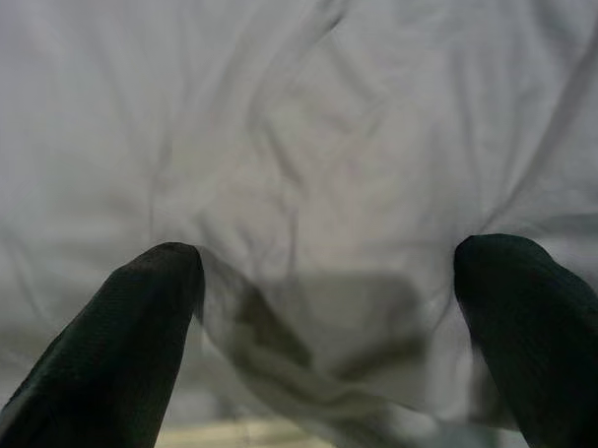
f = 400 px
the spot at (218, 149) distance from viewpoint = 10.3 centimeters
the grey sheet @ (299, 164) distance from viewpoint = 9.8 centimeters
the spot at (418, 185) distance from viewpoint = 9.4 centimeters
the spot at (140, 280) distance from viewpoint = 7.6 centimeters
